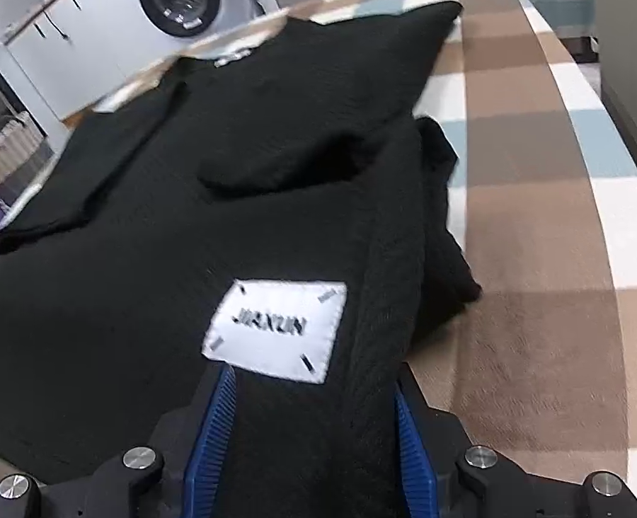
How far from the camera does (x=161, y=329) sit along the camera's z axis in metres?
0.221

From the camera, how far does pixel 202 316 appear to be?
21.5cm

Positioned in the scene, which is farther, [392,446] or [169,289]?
[169,289]

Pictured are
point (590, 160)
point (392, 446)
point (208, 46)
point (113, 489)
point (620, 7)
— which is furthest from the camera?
point (208, 46)

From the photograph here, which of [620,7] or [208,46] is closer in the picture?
[620,7]

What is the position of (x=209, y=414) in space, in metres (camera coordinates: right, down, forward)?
(-0.026, 0.037, 0.096)

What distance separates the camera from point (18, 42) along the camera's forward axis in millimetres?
2383

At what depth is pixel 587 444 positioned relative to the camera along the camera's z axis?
0.118 m

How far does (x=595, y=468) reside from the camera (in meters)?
0.111

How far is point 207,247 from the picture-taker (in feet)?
0.808

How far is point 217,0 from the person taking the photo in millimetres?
1988

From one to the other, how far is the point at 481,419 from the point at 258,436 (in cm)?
8.5

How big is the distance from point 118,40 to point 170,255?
2795 mm

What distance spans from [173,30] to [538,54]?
241.4cm

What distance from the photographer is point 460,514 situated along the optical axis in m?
0.068

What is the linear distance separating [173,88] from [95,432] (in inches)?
16.60

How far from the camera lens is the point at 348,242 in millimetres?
208

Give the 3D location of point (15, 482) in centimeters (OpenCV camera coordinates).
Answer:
(-6.3, 4.6, 6.4)

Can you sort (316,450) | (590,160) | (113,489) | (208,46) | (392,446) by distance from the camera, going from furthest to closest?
(208,46), (590,160), (316,450), (392,446), (113,489)

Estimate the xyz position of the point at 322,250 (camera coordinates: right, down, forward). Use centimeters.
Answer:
(0.2, -0.4, 21.2)

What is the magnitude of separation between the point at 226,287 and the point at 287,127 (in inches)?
5.78

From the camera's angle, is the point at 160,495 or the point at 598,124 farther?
the point at 598,124

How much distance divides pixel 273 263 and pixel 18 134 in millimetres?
1893
